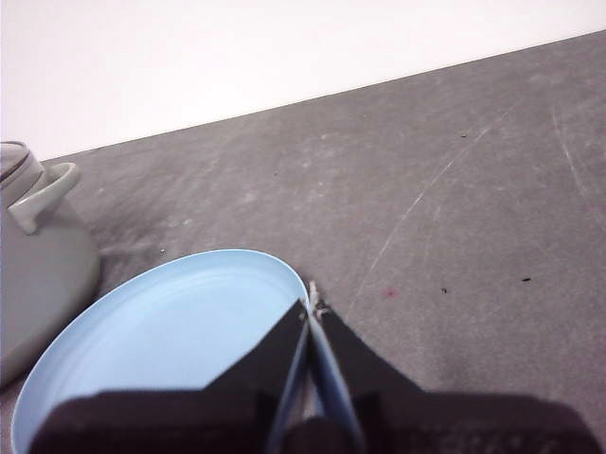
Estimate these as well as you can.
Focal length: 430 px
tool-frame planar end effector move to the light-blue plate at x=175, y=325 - left by 0.10 m, down by 0.12 m
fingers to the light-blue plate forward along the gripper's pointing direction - 0.16 m
